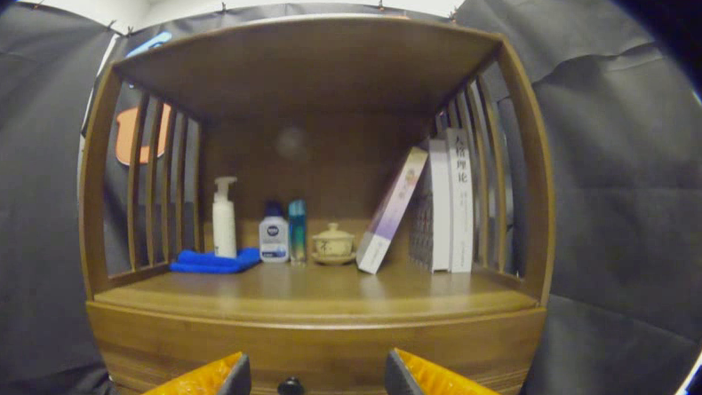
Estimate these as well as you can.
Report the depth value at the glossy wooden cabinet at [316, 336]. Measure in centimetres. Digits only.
22.4

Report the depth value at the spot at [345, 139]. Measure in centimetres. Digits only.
61.2

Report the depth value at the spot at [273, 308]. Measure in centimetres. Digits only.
25.9

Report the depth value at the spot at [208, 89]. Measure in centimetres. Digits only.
42.8

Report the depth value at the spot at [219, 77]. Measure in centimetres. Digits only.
39.7

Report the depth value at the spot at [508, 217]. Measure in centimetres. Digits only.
94.8

